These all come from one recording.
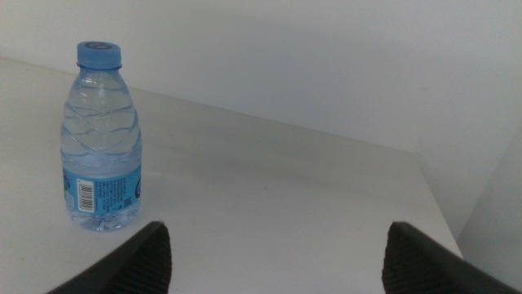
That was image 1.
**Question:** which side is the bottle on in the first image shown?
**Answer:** left

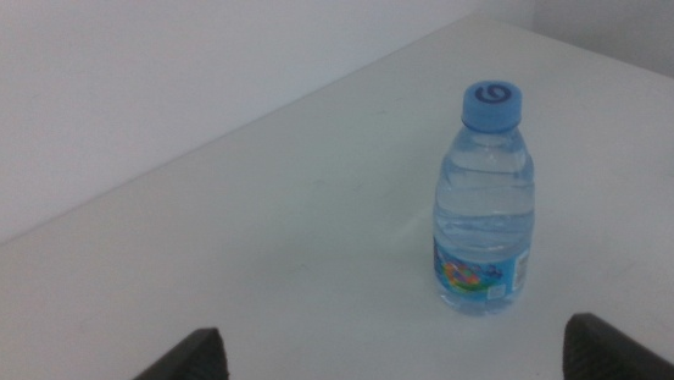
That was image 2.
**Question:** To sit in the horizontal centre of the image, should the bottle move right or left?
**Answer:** left

